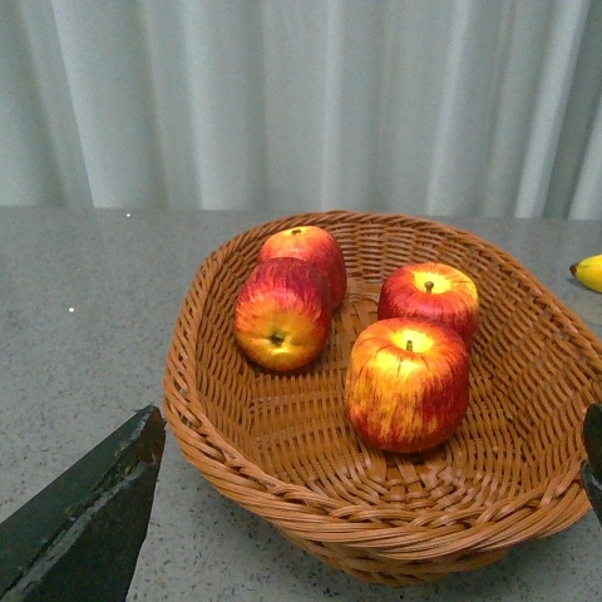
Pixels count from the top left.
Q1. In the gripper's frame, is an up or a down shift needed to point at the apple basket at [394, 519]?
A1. You'd move down.

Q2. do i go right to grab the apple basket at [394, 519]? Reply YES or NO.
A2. YES

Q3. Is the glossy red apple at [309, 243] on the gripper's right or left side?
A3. Left for the glossy red apple at [309, 243].

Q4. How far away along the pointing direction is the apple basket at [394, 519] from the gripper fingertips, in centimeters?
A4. It's 4 centimeters.

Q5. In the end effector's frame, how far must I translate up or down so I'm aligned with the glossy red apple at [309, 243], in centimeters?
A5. Move the gripper 7 centimeters down.

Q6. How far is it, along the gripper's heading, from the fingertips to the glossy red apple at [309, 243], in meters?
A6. It's 0.27 meters.

